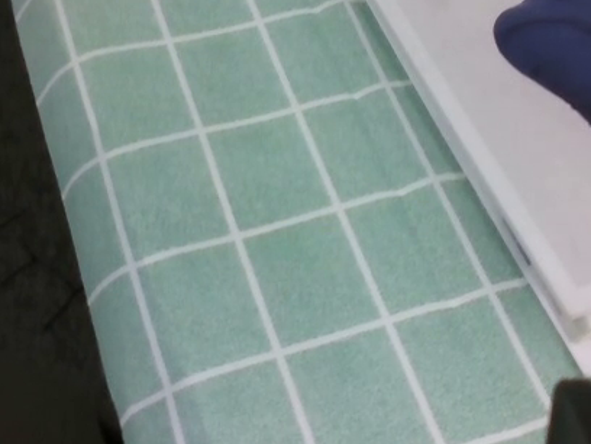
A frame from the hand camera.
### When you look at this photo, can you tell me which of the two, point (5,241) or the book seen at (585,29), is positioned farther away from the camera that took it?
Point (5,241), I'd say.

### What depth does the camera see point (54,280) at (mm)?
About 1314 millimetres.

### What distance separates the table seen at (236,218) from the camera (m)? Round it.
Depth: 0.32 metres.

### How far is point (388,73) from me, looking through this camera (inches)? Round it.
Maybe 14 inches.

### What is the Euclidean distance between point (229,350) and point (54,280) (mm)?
Roughly 1079 millimetres in a straight line.

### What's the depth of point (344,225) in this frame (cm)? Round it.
32 centimetres.

